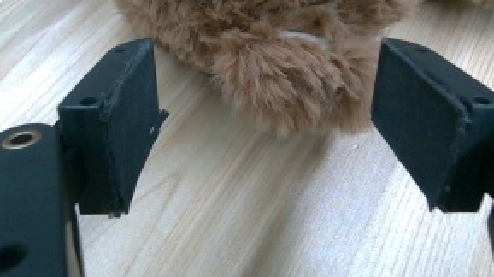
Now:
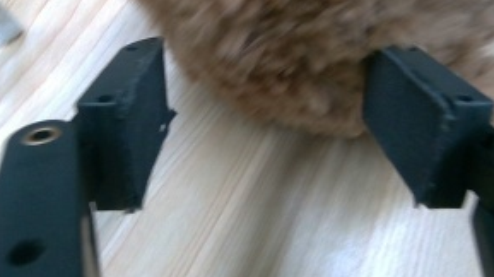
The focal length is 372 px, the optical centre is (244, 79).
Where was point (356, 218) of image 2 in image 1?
hidden
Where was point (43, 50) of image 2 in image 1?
out of view
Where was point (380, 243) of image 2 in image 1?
hidden
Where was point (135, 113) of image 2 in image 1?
on the gripper
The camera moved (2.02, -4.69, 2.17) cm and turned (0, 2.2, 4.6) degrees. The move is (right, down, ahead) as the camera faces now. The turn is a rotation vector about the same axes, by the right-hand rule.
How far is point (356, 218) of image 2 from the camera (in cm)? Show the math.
In image 1: hidden, so can't triangulate
Depth ≈ 14.4 cm
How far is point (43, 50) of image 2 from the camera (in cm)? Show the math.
In image 1: out of view, so can't triangulate
Depth ≈ 17.8 cm
